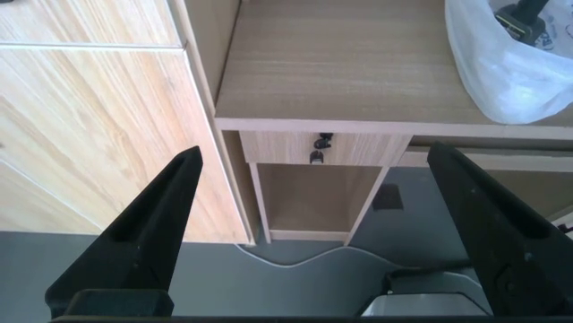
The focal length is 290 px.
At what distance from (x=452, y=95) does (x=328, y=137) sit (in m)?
0.213

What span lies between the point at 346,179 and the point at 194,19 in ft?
2.644

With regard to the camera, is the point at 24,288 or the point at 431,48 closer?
the point at 431,48

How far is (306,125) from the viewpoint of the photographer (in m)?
0.455

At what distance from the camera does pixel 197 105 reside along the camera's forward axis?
1.457 ft

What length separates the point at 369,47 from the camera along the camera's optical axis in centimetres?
54.6

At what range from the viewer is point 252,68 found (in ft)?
1.679

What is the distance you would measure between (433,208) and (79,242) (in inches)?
53.98

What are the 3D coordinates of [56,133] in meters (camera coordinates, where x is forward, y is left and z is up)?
(0.516, 0.399, 0.060)

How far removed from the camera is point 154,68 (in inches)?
15.37

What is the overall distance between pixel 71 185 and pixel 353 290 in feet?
2.864

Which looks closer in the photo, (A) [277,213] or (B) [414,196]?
(A) [277,213]

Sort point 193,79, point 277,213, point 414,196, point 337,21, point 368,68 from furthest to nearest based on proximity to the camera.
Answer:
point 414,196 > point 277,213 > point 337,21 > point 368,68 > point 193,79

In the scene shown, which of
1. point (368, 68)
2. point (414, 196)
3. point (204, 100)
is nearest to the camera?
point (204, 100)

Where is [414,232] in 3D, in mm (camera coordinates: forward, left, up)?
(1109, -482, -243)

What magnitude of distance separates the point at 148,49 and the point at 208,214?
50.9 cm

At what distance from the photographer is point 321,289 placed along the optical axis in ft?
3.283

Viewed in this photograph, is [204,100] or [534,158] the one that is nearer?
[204,100]

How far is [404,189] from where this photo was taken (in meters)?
1.210

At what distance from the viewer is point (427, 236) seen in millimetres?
1102

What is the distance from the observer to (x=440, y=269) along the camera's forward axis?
102.9 centimetres

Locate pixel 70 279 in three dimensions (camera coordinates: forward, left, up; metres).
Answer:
(0.072, 0.052, -0.027)

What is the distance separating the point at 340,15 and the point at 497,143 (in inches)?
15.16
